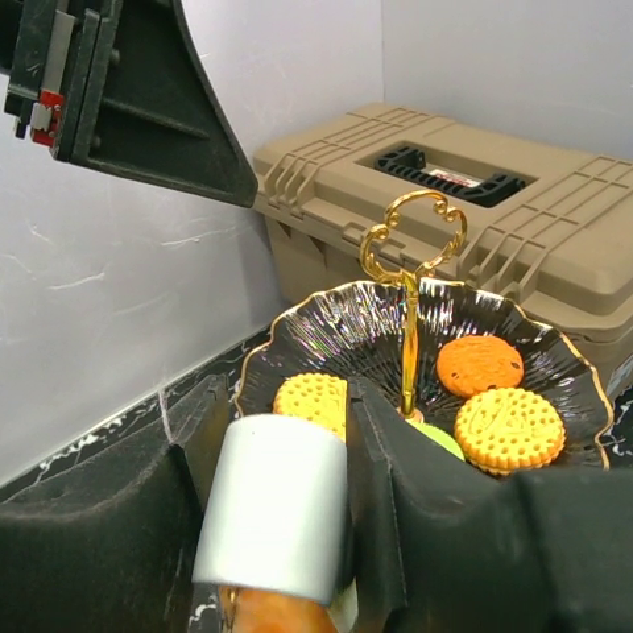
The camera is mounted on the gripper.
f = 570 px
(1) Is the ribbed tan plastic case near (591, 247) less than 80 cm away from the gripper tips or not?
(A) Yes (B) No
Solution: A
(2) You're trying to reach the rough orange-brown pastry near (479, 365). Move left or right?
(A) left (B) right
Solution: B
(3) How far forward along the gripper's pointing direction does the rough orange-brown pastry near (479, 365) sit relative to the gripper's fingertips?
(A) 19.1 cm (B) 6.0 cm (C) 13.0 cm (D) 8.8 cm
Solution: D
